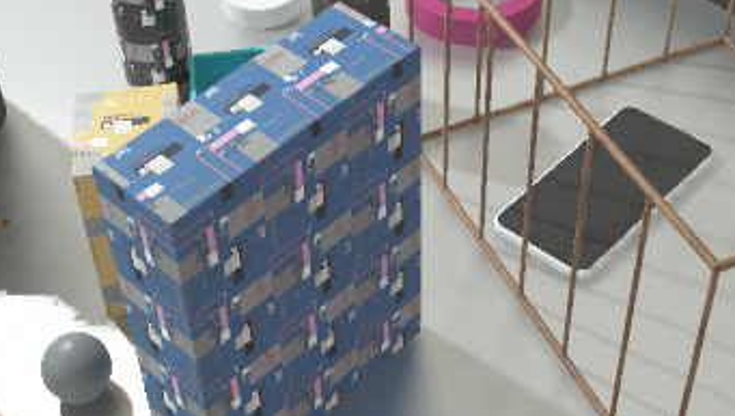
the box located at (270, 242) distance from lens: 25.4 in.
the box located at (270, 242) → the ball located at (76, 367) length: 7.2 in.
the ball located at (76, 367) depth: 29.9 in.
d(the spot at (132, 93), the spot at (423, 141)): 9.2 in.
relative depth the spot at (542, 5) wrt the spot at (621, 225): 6.5 in.
